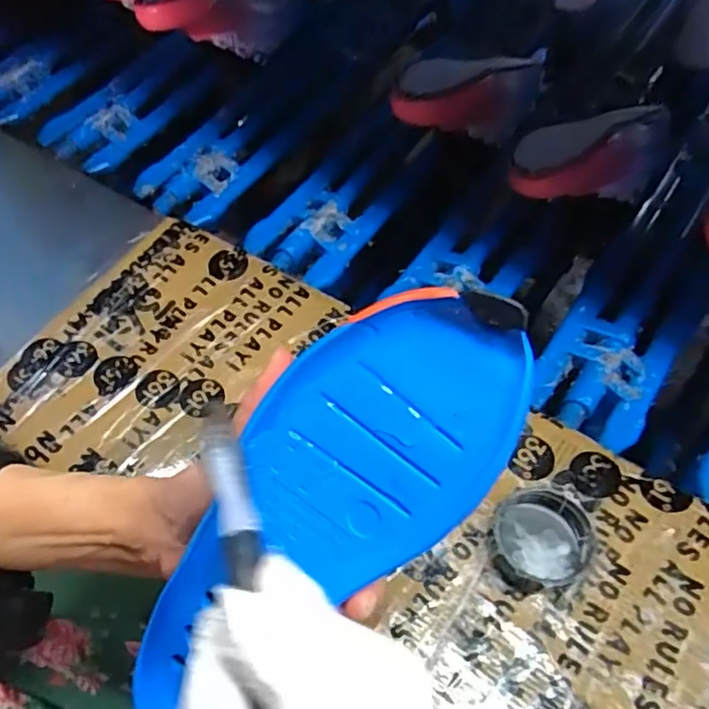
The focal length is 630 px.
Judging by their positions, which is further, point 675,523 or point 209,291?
point 209,291

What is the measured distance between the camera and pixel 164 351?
48.6 cm

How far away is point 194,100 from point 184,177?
5.56 inches

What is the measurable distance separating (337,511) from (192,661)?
9.7 centimetres

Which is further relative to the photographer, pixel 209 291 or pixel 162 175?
pixel 162 175

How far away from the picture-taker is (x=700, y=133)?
697 millimetres

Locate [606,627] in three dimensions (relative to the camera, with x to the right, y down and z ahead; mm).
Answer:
(152, 168, 388)

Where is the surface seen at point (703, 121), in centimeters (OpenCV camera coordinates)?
(34.3, -22.7, 70.7)

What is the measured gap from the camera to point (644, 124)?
620 millimetres

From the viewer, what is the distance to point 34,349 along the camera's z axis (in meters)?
0.479

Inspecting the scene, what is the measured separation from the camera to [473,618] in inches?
15.08

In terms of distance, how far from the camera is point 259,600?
0.619 feet

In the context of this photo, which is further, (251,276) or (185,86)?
(185,86)

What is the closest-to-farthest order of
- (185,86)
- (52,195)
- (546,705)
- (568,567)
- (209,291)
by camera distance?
(546,705)
(568,567)
(209,291)
(52,195)
(185,86)

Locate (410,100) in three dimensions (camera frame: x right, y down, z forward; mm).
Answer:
(42, -203, 549)

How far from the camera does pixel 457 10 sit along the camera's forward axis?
2.555 ft

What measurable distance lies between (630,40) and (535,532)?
24.89 inches

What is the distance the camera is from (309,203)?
624 mm

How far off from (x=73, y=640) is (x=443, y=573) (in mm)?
270

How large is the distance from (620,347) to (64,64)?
0.669m

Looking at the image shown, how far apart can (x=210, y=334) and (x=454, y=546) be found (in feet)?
0.808

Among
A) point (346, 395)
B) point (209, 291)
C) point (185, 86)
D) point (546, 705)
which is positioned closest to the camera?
point (346, 395)

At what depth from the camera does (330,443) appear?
0.887ft
